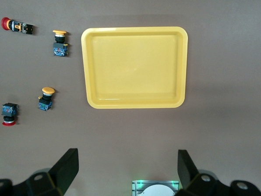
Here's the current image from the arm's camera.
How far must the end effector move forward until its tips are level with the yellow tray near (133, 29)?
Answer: Close to 393 mm.
